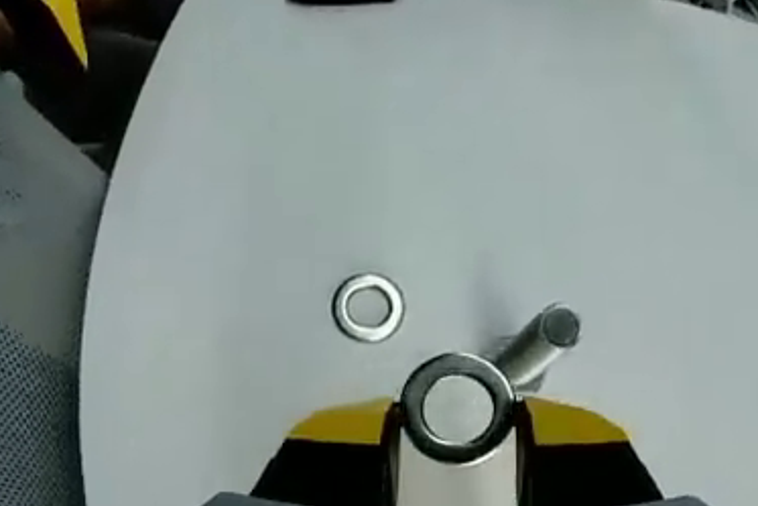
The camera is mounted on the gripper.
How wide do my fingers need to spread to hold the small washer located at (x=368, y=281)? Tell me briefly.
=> I'd say 35 mm.
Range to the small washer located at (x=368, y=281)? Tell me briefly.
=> 221 mm, roughly.
